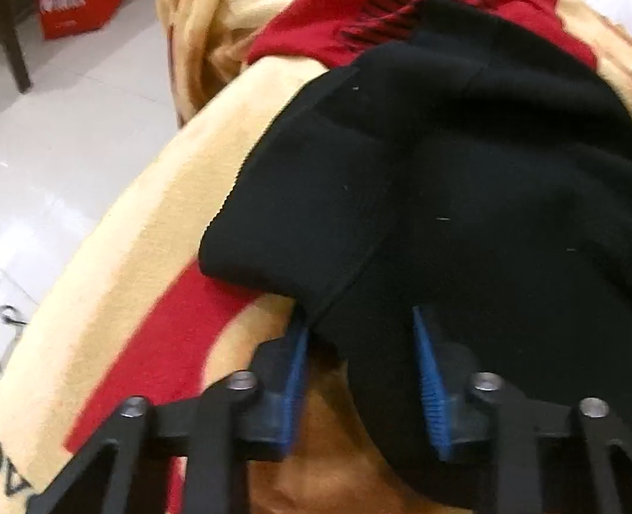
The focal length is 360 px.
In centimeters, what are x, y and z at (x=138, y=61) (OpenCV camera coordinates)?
(-59.3, -60.3, 94.4)

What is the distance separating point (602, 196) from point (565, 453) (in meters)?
0.15

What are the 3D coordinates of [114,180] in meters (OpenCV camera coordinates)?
(-0.475, -0.165, 0.744)

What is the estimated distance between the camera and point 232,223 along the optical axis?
0.391ft

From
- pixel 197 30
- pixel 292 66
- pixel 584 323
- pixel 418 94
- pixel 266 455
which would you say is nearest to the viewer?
pixel 266 455

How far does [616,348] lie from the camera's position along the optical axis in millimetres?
122

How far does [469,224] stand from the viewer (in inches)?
5.53

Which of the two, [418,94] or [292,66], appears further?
[292,66]

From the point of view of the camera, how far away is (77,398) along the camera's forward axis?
105 millimetres

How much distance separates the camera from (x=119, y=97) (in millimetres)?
863

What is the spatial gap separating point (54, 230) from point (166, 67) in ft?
1.95

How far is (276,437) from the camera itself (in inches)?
2.83

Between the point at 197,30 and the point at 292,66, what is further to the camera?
the point at 197,30

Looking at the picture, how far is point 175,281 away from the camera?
0.434 feet

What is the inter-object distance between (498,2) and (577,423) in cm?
25.6

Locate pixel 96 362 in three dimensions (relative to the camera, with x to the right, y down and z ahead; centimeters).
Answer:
(-8.2, 4.0, 11.3)

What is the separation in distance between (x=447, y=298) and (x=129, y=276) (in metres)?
0.12

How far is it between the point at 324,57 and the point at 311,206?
0.422ft

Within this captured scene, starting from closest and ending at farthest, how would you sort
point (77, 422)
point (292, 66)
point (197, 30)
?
point (77, 422), point (292, 66), point (197, 30)

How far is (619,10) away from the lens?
1.247 feet

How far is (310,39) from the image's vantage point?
0.663 ft

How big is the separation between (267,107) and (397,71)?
0.07 metres

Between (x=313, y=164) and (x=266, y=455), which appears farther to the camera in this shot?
(x=313, y=164)
